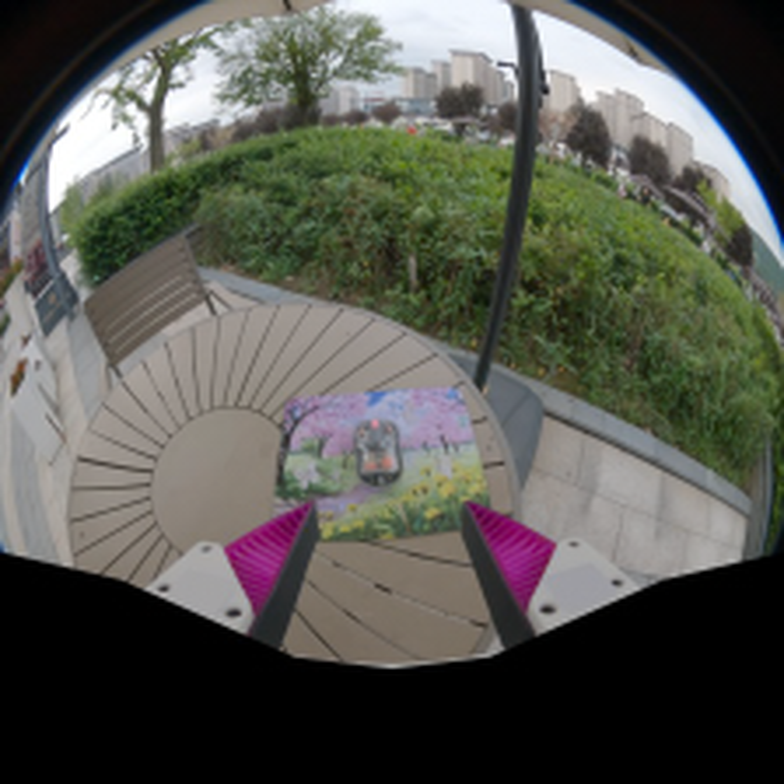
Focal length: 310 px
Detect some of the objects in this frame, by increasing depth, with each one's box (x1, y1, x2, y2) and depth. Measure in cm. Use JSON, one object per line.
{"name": "colorful floral mouse pad", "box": [276, 388, 490, 542], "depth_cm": 37.5}
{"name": "computer mouse", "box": [354, 420, 402, 486], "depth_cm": 39.2}

